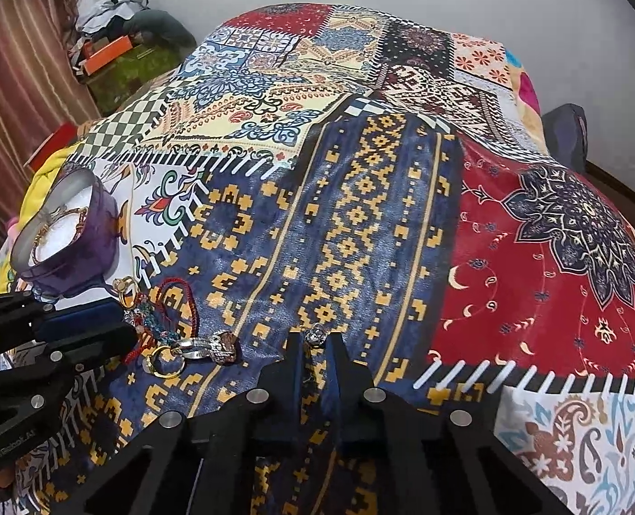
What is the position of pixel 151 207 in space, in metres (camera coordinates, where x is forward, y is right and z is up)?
(0.169, -0.115, 0.036)

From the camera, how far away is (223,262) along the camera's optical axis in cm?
14.7

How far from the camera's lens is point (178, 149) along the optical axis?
17.4 cm

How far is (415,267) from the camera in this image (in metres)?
0.131

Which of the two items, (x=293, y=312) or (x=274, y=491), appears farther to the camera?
(x=293, y=312)

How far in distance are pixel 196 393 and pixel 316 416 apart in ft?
0.177

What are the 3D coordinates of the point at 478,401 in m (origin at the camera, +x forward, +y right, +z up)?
(0.070, 0.052, -0.045)

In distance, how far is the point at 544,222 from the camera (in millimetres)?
108

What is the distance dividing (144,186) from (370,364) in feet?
0.655

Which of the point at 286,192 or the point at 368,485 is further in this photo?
the point at 286,192

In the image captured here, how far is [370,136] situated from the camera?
0.157 m

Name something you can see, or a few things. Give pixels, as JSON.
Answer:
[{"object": "silver ring", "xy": [316, 335]}]

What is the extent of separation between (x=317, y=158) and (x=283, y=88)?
9.6cm

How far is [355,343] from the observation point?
0.118 meters

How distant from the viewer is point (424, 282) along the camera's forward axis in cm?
12.5

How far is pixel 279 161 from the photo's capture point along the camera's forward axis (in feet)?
0.507

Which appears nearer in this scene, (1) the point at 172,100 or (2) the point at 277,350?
(2) the point at 277,350

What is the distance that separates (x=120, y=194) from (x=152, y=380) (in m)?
0.155
